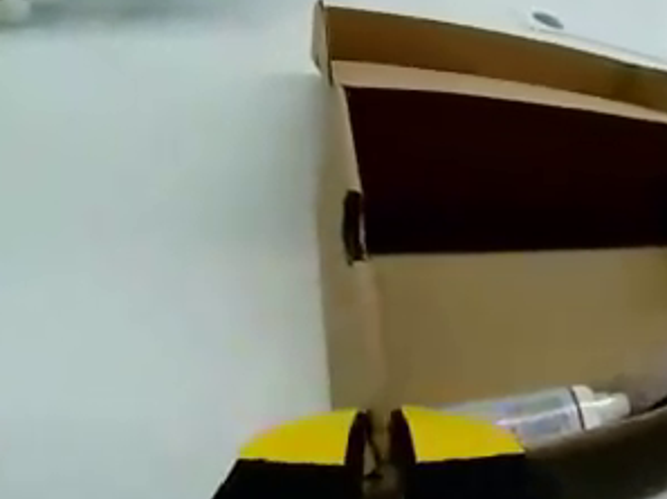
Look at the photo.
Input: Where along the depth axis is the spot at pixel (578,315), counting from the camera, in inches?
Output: 9.4 in or so.
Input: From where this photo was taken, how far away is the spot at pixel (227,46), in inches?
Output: The camera is 14.6 in from the spot at pixel (227,46).
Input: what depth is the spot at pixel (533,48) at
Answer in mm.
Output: The depth is 340 mm.
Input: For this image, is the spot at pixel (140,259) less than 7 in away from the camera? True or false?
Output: false
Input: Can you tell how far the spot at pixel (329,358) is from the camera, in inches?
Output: It's roughly 8.6 in from the lens.
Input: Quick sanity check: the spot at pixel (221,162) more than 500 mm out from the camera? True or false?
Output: false
